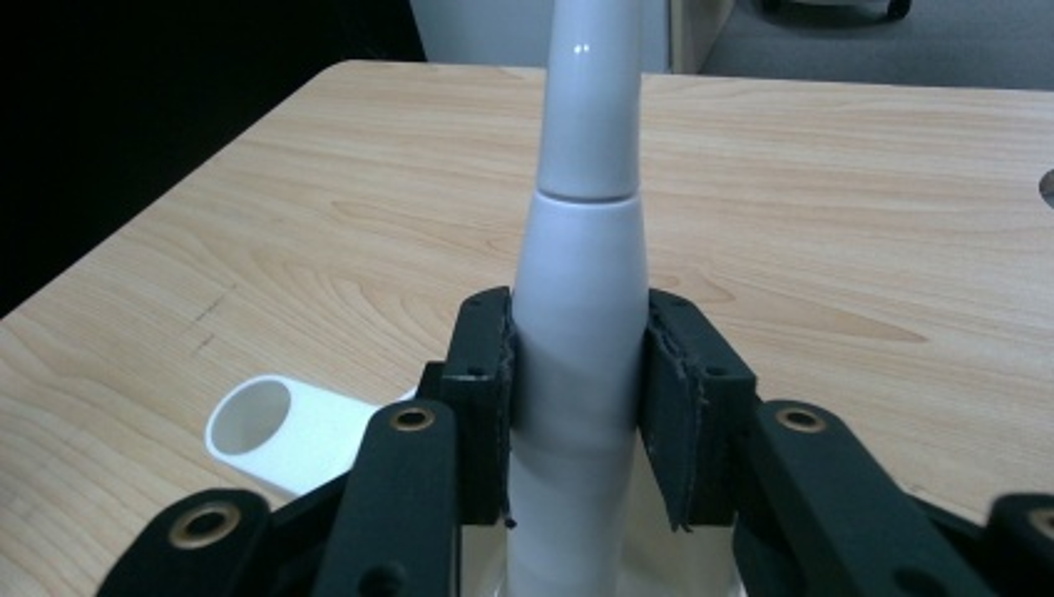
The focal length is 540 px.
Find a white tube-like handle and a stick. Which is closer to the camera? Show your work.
White tube-like handle: pixel (284, 431), depth ≈ 11.7 cm
Stick: pixel (585, 299), depth ≈ 8.6 cm
Comparison: 8.6 < 11.7
Answer: stick
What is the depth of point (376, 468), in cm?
6.1
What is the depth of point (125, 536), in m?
0.22
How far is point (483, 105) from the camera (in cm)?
39.5
